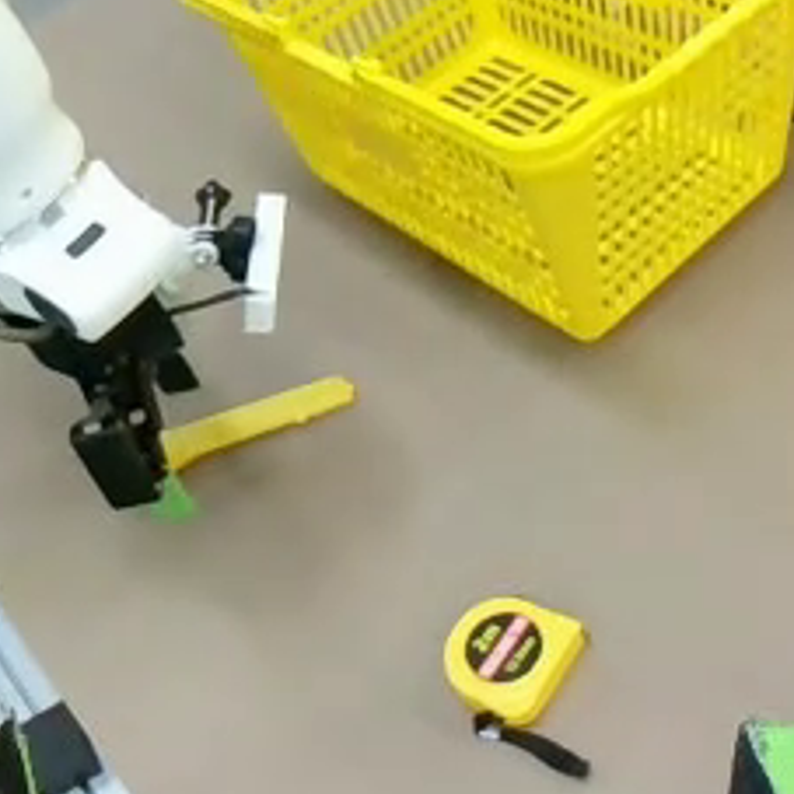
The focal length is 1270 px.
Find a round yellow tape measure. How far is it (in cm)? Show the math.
Pixel: (512, 652)
Opposite edges: (514, 599), (518, 746)
Apparent size = √((518 − 514)² + (746 − 599)²) = 147 px
Actual size ≈ 7.4 cm
Distance from the camera = focal length × actual size / apparent size = 1270 × 7.4 / 147 = 63.9 cm
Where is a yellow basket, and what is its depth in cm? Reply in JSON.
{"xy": [526, 40], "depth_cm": 92.7}
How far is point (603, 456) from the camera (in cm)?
68.8
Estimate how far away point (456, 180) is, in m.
0.687
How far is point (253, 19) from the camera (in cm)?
72.4
